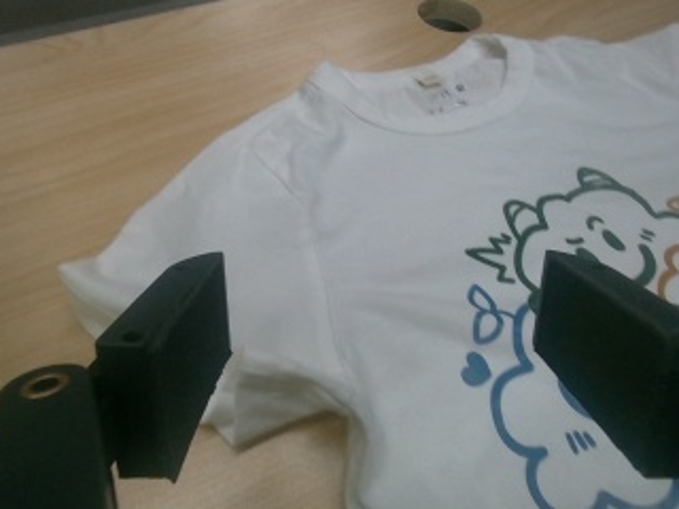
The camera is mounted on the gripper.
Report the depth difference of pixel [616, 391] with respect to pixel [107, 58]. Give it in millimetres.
-212 millimeters
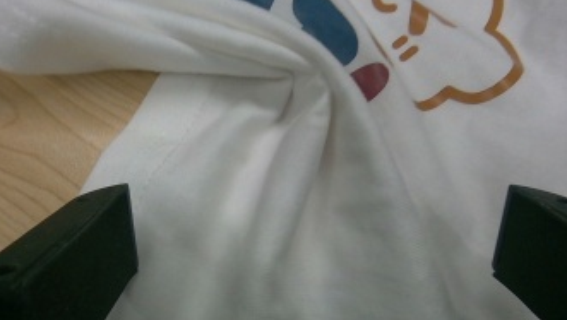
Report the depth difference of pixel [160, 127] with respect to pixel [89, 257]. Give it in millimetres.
50 millimeters
